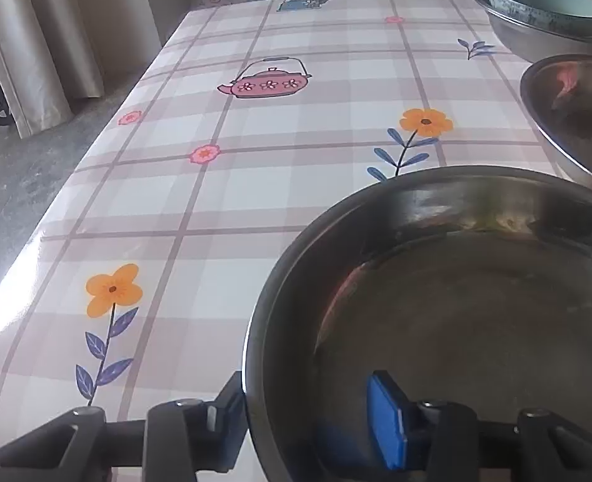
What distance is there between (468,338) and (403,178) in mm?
73

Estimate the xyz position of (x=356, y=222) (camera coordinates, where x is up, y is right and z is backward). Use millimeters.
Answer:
(8, 24, -187)

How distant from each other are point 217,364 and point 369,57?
0.302m

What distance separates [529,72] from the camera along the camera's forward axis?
27.1cm

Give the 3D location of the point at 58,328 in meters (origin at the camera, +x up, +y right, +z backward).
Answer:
(-0.042, -0.119, -0.208)

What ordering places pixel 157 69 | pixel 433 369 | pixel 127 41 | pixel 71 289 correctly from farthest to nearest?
1. pixel 127 41
2. pixel 157 69
3. pixel 71 289
4. pixel 433 369

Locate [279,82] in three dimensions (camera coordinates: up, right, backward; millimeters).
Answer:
(128, -14, -362)

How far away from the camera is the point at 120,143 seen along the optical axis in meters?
0.332

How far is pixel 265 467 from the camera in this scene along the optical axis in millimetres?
116

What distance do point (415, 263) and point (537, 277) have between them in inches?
2.21

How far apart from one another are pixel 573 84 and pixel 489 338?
224 mm

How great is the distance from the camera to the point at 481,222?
198 mm

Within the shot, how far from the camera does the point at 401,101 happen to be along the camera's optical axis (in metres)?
0.322

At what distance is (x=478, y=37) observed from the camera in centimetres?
40.2

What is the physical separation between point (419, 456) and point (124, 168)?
27.9 centimetres

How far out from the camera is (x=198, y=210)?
0.862 ft

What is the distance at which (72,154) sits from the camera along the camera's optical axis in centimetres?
127.4

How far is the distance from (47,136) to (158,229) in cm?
140.4

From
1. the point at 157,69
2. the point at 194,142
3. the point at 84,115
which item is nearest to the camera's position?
the point at 194,142

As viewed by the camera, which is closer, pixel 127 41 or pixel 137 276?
pixel 137 276

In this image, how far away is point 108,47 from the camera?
1584mm

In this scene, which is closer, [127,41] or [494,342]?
[494,342]

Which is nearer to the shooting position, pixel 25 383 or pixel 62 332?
pixel 25 383
